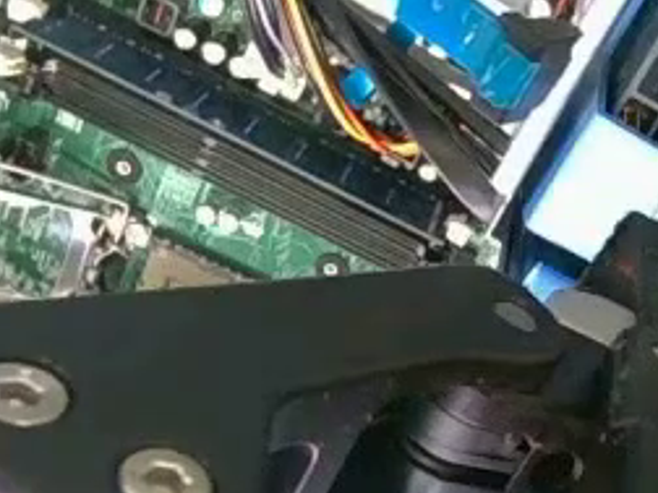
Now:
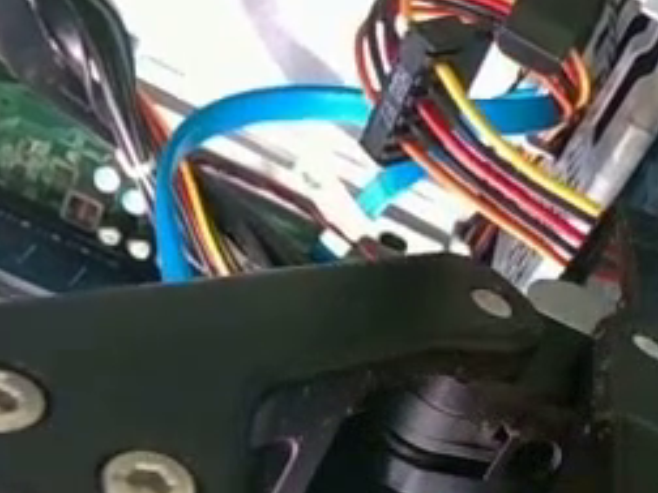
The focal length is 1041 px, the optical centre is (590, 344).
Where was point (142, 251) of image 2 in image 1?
[216, 56]
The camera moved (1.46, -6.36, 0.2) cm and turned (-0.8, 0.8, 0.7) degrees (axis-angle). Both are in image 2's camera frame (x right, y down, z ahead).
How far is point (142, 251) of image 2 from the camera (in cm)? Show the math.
Match in image 1: (216, 56)
Lens distortion: small
Corrected for the turn = (216, 56) rotated by (0.8, -0.8, -0.7) degrees = (194, 43)
Disparity in y = 43 - 251 = -208 px
Pixels from centre = 43 - 344 = -301 px
Depth = (focal length × move down - pixels from centre × move ahead) / disparity = (1041 × (-6.36) - (-301) × 0.2) / (-208) = (-6620.76 - (-60.2)) / (-208) = -6560.56 / (-208) = 31.5 cm
